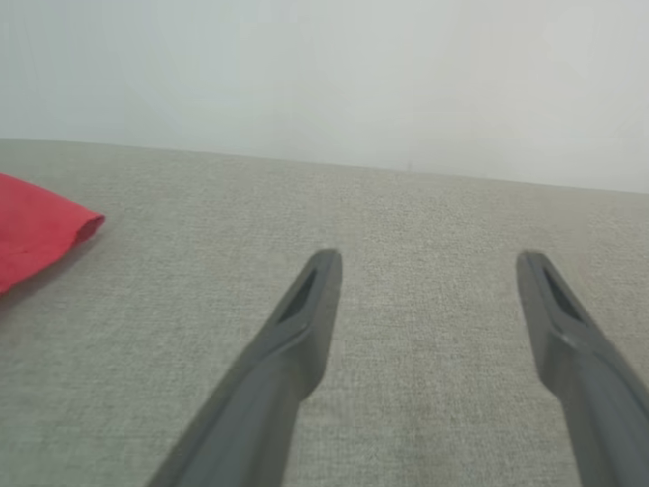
quick q: the pale wall near <414, 25> under 70 centimetres from the cam? Write 1 for yes and 0 for no.

1

between the spot at <388, 8> and the spot at <63, 261> which is further from camera

The spot at <388, 8>.

For the spot at <597, 7> and the spot at <46, 305>, whose distance to the camera is larger?

The spot at <597, 7>.

Depth estimate for the spot at <289, 100>, please. Roughly is fine. Spell it out.

Fifty-three centimetres.

Report the depth value at the spot at <251, 310>. Roughly is fine. Spell it out.

Twenty-one centimetres.

So how far away from us is the spot at <281, 404> in this picture? Roughly is fine. Spell it out.

Eight centimetres.

From the pale wall near <414, 25>, how far is the spot at <597, 7>? Roughly is fine. Spell it out.

Twenty-one centimetres.

